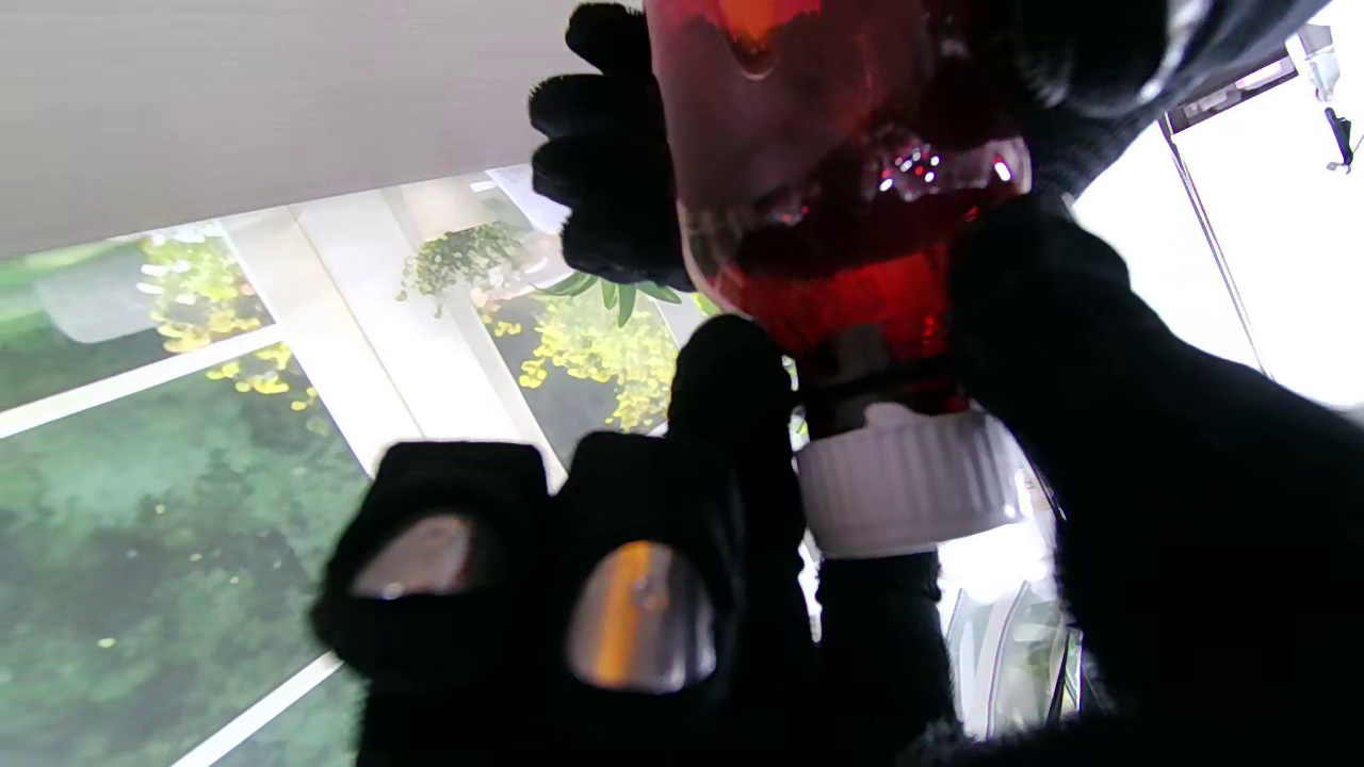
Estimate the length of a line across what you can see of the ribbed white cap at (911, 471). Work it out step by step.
True span ≈ 2.1 cm
Endpoints: (902, 406), (923, 550)
Apparent span = √((923 - 902)² + (550 - 406)²) = 146 px
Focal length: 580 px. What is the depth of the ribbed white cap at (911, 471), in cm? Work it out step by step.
Depth = focal length · true span / apparent span = 580 · 2.1 / 146 = 8.3 cm
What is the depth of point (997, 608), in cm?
102.7
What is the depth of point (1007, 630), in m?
1.031
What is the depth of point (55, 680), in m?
0.291
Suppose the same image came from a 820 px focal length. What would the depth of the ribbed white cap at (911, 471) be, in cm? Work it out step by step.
Depth = focal length · true span / apparent span = 820 · 2.1 / 146 = 11.8 cm
